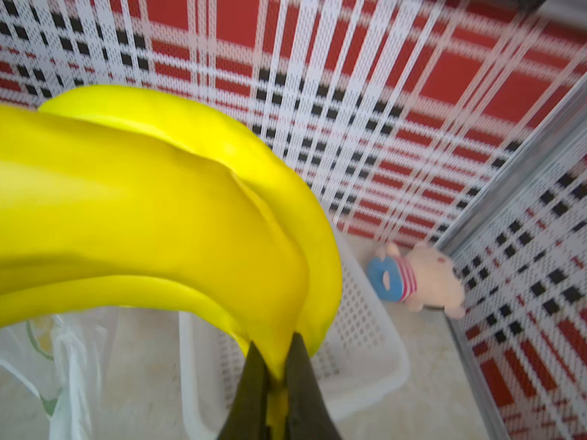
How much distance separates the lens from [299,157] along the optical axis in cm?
55.3

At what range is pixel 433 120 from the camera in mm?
476

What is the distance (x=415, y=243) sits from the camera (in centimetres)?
65.3

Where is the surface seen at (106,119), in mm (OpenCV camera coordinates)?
(-56, -28, 68)

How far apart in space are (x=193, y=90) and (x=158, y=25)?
104 mm

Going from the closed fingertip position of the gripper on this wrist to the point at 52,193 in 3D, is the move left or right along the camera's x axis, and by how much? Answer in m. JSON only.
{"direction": "left", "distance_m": 0.043}

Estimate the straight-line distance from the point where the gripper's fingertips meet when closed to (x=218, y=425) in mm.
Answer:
199

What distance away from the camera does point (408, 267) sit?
0.491 metres

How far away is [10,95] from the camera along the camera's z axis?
481 millimetres

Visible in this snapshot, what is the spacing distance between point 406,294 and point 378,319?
0.140 m

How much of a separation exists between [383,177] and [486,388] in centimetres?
41.4

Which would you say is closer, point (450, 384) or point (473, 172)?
point (450, 384)

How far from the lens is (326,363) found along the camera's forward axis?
387 mm

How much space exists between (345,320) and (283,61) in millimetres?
424

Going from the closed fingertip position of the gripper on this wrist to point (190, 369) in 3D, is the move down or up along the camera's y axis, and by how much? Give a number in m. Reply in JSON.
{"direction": "down", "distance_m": 0.095}

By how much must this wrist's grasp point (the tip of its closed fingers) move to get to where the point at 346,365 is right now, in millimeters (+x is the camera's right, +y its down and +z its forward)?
(85, 154, 286)

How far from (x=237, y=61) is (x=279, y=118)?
0.122 m

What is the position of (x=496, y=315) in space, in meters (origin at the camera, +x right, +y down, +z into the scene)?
(0.386, 0.170, 0.507)

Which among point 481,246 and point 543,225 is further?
point 481,246

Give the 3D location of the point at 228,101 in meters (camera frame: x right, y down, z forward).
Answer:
(-0.133, -0.221, 0.481)

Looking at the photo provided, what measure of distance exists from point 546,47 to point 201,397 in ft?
2.085

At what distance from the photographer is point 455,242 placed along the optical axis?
24.20 inches

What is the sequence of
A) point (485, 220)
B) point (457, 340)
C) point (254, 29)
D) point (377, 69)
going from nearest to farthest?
point (254, 29) < point (377, 69) < point (457, 340) < point (485, 220)

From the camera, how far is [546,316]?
429mm

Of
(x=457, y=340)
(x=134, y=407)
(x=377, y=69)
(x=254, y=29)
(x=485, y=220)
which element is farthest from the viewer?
(x=485, y=220)

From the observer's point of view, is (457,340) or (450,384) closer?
(450,384)

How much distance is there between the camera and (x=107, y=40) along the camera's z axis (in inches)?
16.38
